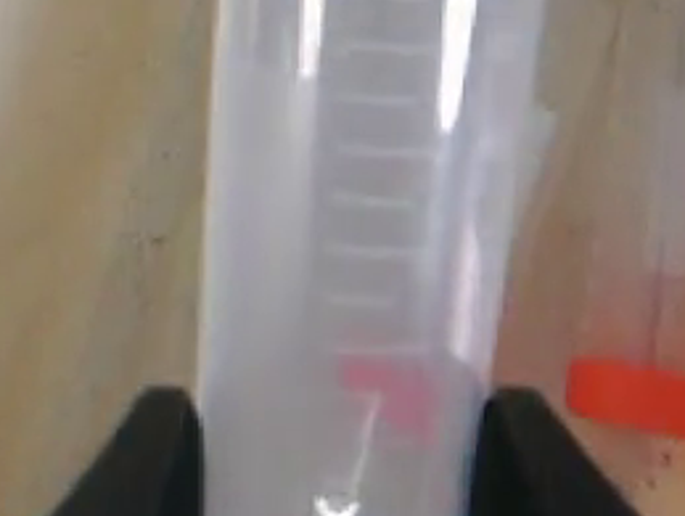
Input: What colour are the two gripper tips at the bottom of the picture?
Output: The gripper tips are black.
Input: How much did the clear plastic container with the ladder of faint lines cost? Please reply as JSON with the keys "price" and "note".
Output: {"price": null, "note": "The photo doesn't show what it cost, so I can't tell."}
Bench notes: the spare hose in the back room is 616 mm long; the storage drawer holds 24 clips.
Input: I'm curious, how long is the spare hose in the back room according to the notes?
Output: 616 mm long
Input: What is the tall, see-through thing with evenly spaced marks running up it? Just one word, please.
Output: Tube
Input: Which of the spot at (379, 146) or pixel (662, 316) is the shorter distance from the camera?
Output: the spot at (379, 146)
